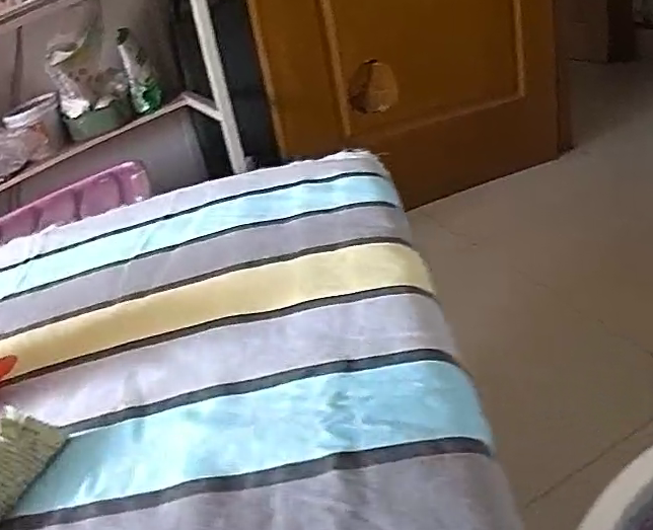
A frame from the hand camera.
Question: Depth of the surface at column 640, row 121 from the viewer (mm)?
Answer: 1907 millimeters.

Question: Has the surface at column 77, row 194 got more than 3000 millimeters of space between it and the camera?
Answer: Nope.

Question: How much distance separates the camera from the surface at column 469, row 440 (mm)?
Answer: 212 millimeters.

Question: When you look at this photo, can you tell me which of the two, the surface at column 142, row 443 or the surface at column 116, row 150, is positioned farther away from the camera that took it?
Answer: The surface at column 116, row 150.

Question: What is the depth value of the surface at column 147, row 221 (mm)?
Answer: 445 millimeters.

Question: Find the depth of the surface at column 558, row 177. Use mm.
Answer: 1567 millimeters.

